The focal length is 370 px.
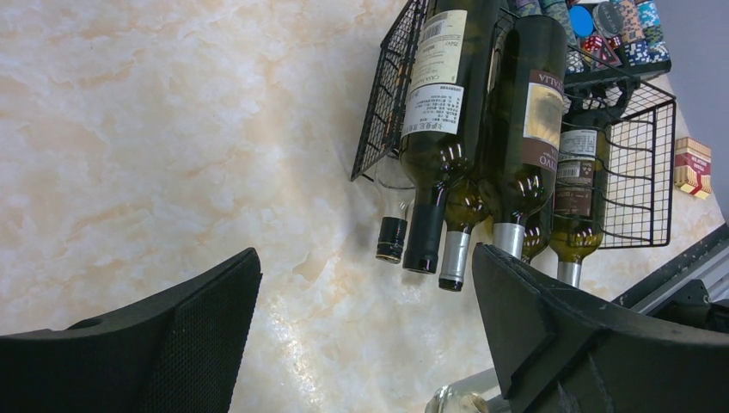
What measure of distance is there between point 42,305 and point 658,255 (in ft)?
2.85

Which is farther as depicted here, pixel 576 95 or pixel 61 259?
pixel 576 95

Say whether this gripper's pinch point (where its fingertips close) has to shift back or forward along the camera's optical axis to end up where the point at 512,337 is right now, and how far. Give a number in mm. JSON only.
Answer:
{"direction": "back", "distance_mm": 40}

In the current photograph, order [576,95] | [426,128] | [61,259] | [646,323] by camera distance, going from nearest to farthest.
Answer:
[646,323] → [426,128] → [61,259] → [576,95]

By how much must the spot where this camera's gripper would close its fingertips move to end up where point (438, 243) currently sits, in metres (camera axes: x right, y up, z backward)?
(0.059, -0.013, -0.174)

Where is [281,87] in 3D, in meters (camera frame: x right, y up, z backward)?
(-0.110, 0.147, -0.458)

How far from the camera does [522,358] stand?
0.338ft

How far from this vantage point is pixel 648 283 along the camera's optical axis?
0.63 m

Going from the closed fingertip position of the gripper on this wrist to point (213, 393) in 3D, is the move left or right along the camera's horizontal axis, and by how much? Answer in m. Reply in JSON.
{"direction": "left", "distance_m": 0.043}

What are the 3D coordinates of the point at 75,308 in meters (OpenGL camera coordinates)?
(-0.288, -0.099, -0.358)

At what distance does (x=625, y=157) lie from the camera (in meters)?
0.65

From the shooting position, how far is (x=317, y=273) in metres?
0.44

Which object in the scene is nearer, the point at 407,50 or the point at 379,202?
the point at 407,50

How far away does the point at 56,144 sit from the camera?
37.2 cm

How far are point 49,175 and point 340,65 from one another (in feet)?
1.13

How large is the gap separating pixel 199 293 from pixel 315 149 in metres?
0.38

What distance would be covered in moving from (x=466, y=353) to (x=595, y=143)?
33.9 cm

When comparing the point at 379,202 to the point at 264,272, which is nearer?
the point at 264,272

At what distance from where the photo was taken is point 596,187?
1.649 feet

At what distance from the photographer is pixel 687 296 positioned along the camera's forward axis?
643mm

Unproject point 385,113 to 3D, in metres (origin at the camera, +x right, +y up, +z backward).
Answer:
(0.018, 0.114, -0.454)

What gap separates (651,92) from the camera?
2.275 ft

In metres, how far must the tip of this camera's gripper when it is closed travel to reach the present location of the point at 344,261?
0.31

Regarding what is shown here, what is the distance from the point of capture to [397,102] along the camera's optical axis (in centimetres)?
36.4

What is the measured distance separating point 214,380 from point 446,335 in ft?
1.41

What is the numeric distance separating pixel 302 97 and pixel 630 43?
545 millimetres

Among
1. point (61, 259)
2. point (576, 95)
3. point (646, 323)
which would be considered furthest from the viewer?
point (576, 95)
